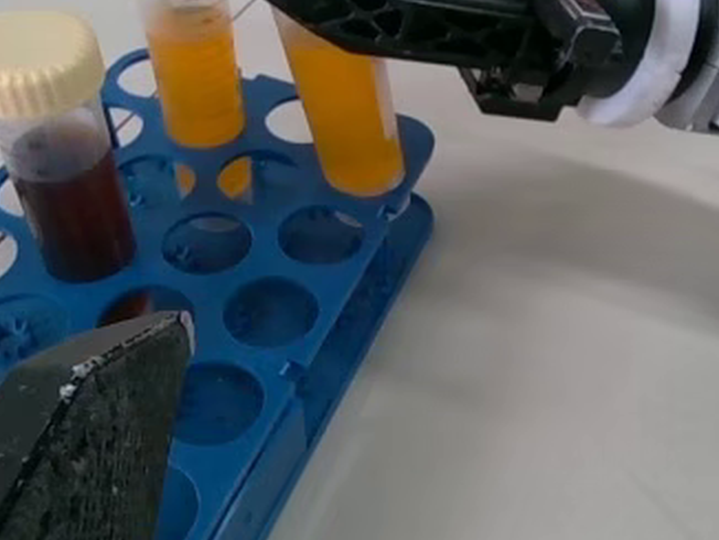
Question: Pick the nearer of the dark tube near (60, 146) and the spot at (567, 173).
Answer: dark tube near (60, 146)

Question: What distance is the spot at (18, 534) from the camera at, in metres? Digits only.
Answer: 0.063

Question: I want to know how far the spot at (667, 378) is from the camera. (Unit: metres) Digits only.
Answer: 0.300

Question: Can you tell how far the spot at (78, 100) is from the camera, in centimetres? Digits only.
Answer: 23.3

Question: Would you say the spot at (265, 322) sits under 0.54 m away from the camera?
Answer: yes

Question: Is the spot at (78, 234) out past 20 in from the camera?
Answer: no

